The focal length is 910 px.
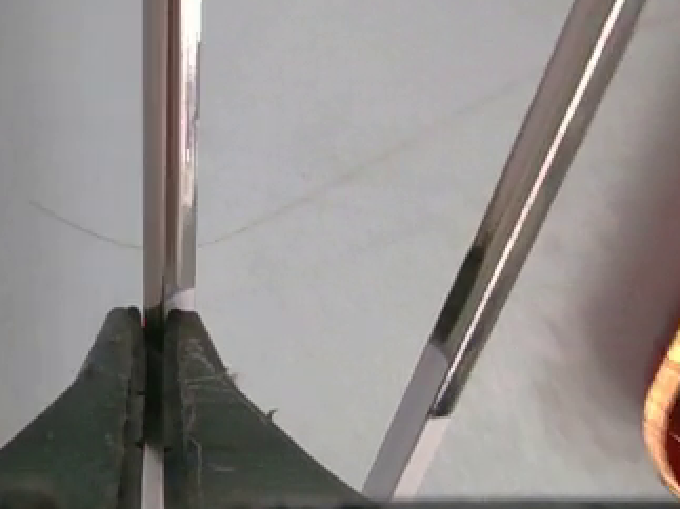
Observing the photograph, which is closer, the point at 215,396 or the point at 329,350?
the point at 215,396

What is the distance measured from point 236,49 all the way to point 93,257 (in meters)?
0.06

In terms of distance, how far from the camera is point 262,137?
0.22 m

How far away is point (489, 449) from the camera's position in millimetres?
255

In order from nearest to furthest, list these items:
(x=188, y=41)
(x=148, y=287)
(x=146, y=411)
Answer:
(x=146, y=411) → (x=188, y=41) → (x=148, y=287)

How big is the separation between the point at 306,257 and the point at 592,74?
0.08 metres

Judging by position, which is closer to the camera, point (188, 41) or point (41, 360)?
point (188, 41)

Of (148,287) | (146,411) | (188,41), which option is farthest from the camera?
(148,287)

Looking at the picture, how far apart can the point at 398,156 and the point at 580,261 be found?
53 mm

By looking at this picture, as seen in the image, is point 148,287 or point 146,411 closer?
point 146,411

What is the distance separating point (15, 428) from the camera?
0.790ft

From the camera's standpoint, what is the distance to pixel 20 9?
0.20 meters

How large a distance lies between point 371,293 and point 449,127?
4.6 centimetres

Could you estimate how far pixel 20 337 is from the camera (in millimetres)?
232

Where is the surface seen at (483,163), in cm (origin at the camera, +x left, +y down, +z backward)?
(-3.3, -2.2, -22.8)

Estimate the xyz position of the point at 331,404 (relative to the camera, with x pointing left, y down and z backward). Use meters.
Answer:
(0.003, 0.040, -0.247)

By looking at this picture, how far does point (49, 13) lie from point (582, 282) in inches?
5.79

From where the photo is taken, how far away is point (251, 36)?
0.694 ft

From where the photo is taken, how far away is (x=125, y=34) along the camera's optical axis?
20.8 cm

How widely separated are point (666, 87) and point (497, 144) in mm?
40

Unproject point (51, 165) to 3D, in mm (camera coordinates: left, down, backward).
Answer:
(72, -22, -217)

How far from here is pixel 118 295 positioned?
0.756 ft

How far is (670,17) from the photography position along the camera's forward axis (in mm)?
221
